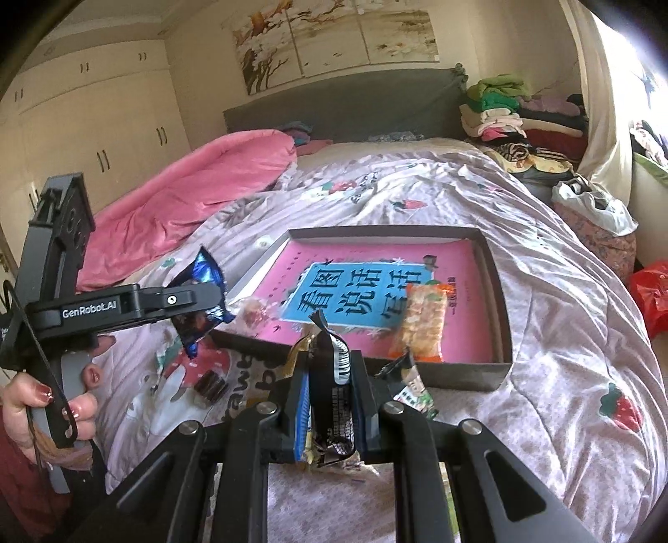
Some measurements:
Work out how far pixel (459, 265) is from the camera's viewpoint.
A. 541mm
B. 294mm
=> B.
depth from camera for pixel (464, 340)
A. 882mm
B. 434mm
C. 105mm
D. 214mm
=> D.
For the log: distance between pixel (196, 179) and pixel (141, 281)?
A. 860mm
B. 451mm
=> B.
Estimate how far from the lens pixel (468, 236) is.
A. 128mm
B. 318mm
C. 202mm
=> B.
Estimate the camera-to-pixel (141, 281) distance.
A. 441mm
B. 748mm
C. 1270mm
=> A.
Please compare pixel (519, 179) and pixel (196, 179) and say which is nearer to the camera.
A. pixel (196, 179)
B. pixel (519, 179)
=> A.
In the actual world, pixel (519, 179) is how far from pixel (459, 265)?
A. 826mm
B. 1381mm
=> B.
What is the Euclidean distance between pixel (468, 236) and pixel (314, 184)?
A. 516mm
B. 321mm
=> A.
